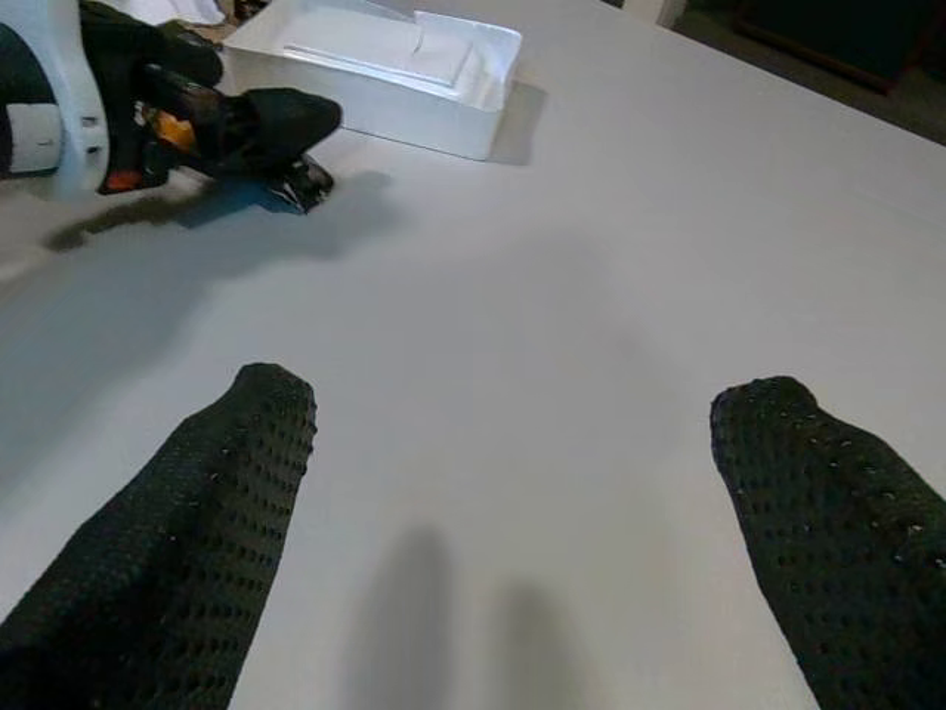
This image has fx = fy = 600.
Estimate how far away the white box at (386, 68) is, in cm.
32.4
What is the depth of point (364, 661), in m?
0.154
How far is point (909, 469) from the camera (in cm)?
6.8
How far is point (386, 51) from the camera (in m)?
0.333
